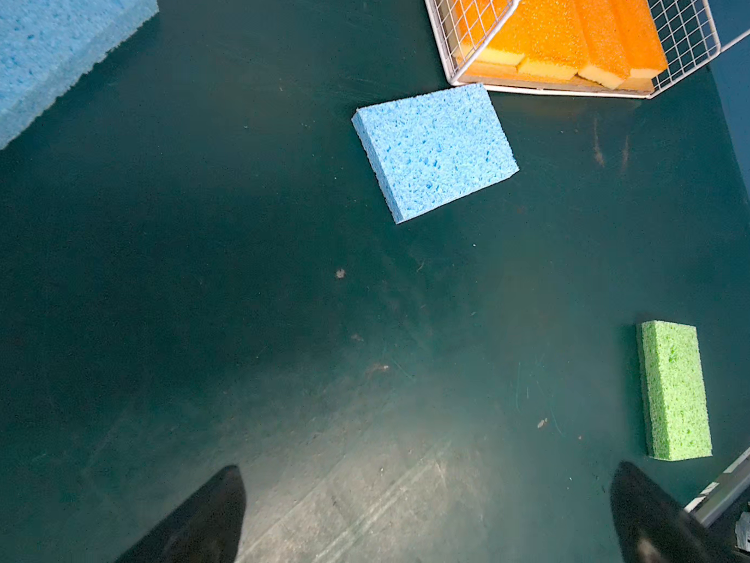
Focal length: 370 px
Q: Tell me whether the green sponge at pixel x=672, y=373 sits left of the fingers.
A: No.
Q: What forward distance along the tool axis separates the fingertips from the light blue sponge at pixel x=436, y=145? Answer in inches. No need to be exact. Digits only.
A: 8
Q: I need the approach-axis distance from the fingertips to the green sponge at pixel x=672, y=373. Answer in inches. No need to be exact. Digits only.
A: 8
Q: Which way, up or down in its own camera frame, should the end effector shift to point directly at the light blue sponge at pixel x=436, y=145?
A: up
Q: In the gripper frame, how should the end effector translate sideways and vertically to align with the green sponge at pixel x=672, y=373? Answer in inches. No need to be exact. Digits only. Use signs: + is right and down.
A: 9, 6
